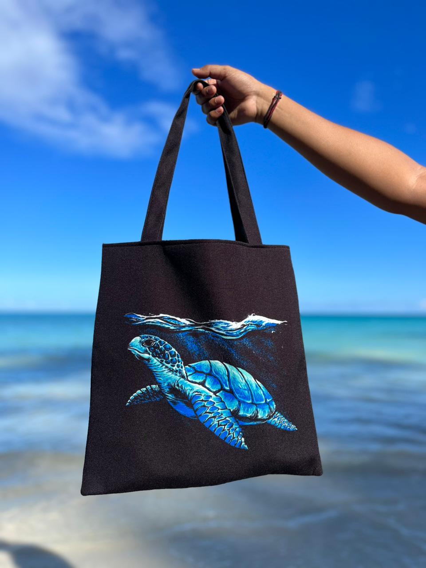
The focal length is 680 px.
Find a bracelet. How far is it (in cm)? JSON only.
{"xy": [272, 107], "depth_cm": 106.7}
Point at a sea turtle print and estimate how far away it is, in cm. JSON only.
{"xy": [207, 391], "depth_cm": 106.8}
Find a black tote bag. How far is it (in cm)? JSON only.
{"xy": [198, 353], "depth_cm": 107.6}
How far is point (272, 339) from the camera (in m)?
1.10
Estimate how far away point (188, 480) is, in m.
1.06
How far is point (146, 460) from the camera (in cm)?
106.1
